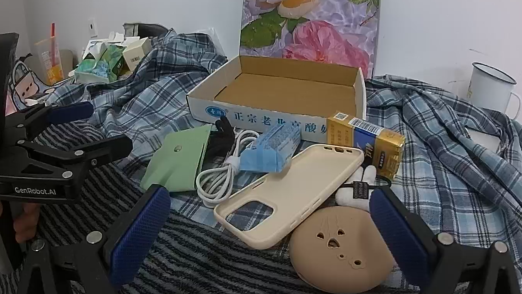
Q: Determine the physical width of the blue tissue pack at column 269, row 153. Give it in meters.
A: Something like 0.040 m.
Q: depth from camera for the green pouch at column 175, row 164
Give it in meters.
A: It's about 0.233 m away.
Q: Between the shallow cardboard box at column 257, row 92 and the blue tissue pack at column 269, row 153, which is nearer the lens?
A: The blue tissue pack, by the look of it.
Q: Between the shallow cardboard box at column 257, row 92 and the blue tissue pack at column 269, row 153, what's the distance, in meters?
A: 0.205 m
